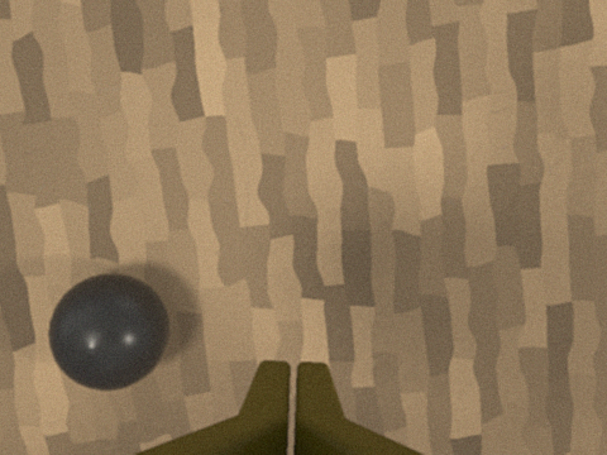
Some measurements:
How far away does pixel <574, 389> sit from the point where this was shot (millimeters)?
241 millimeters

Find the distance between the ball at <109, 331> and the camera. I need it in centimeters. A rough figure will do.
20 centimeters

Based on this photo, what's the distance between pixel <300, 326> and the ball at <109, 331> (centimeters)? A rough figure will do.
7 centimeters

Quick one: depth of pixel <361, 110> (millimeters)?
226 millimeters

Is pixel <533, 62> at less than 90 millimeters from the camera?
no

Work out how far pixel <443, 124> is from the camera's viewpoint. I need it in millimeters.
226 millimeters

